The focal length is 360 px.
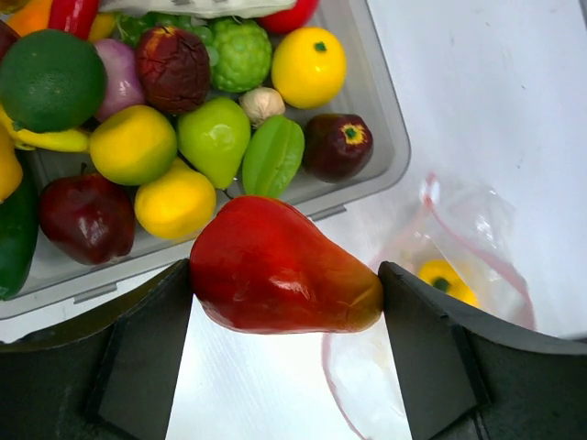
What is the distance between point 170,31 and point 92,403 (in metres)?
0.298

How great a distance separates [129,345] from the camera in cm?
8.4

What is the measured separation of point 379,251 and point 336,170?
13.6 centimetres

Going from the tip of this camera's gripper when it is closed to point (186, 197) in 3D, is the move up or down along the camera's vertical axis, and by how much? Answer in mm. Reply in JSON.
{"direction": "up", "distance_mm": 44}

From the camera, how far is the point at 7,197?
11.58 inches

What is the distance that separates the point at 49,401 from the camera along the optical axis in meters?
0.058

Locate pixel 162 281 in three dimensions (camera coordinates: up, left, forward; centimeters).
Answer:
(-1.9, 4.2, 11.3)

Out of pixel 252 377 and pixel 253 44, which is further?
pixel 252 377

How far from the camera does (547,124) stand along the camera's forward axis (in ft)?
1.631

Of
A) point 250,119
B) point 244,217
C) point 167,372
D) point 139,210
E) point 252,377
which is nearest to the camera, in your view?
point 167,372

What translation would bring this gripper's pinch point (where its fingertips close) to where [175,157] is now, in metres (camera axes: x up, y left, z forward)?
(0.082, 0.110, 0.187)

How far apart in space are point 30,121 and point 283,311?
0.268m

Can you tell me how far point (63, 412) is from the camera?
63mm

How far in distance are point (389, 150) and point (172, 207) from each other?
22.1 centimetres

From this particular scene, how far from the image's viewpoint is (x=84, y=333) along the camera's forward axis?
0.240 feet

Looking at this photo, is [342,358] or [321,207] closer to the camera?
[321,207]

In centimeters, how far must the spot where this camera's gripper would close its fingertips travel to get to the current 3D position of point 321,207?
19.3

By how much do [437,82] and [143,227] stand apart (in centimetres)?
39.9

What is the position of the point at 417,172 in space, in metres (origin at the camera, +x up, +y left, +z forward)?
(0.065, -0.157, 0.455)

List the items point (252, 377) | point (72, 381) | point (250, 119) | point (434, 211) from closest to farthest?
point (72, 381)
point (250, 119)
point (252, 377)
point (434, 211)

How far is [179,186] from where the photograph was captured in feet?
1.100

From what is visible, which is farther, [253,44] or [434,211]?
[434,211]

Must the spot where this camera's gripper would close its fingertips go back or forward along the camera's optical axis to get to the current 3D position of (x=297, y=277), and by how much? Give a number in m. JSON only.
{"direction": "back", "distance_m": 0.023}

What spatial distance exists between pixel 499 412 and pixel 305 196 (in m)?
0.366

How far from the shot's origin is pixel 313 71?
0.358m

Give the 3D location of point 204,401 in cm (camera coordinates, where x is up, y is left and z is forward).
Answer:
(-20.1, 10.2, 39.9)

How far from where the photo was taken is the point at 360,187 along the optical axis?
0.351m
